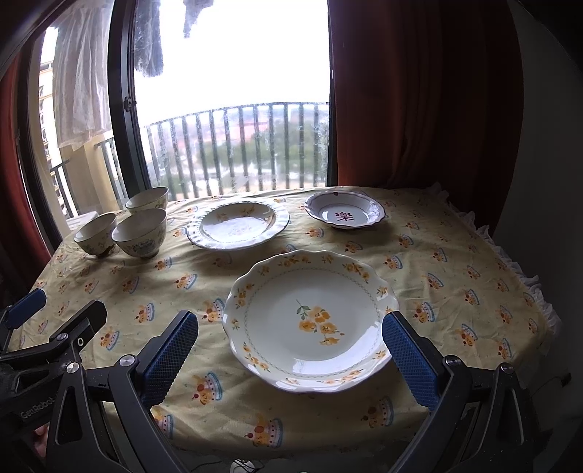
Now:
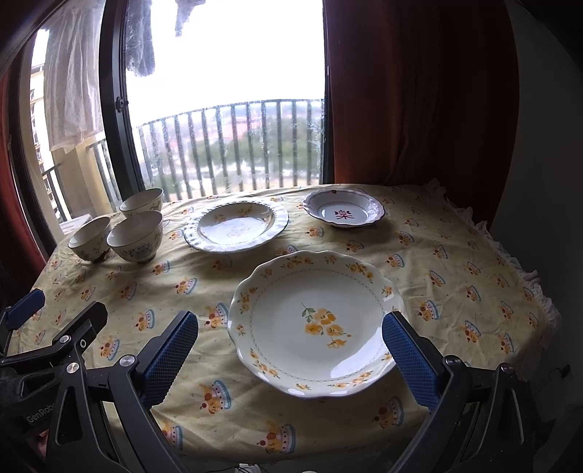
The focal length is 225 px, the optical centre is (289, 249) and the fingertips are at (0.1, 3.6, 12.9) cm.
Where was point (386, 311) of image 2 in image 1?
[383, 311]
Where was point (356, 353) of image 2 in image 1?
[347, 351]
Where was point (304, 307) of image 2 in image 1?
[299, 304]
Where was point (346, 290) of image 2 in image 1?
[342, 289]
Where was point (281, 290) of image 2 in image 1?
[277, 287]
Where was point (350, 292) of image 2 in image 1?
[345, 291]
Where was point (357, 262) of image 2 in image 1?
[353, 262]
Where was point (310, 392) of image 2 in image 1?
[299, 387]
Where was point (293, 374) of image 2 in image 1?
[283, 369]
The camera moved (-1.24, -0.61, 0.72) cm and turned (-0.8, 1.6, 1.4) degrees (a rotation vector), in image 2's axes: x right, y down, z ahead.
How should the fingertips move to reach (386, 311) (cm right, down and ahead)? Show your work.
Match in image 1: (383, 311)
Lens distortion: too large to triangulate
Depth ≈ 25.8 cm
Right of the camera ≈ 12.3 cm
Down from the camera ≈ 7.9 cm
Offset = (right, down, depth) − fingertips = (12.3, 7.9, 25.8) − (0.1, 3.6, 12.9) = (12.2, 4.3, 12.9) cm
Is that point where the fingertips would close? no
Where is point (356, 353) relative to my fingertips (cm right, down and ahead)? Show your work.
Match in image 1: (347, 351)
Lens distortion: large, but it has little effect on this depth
Corrected for the turn = (347, 351) rotated by (0.8, -1.6, -1.4) degrees = (342, 345)
Shift in x = 342 − 356 = -14 px
Pixels from centre = 342 − 289 = 53 px
Depth = (focal length × move right − pixels from centre × move ahead) ÷ shift = (225 × (-1.24) − 53 × 0.72) ÷ (-14) = (-279 − 38.16) ÷ (-14) = -317.16 ÷ (-14) = 22.7 cm
Right of the camera ≈ 7.5 cm
Down from the camera ≈ 11.9 cm
Offset = (right, down, depth) − fingertips = (7.5, 11.9, 22.7) − (0.1, 3.6, 12.9) = (7.4, 8.3, 9.8) cm
Is that point where the fingertips would close? no
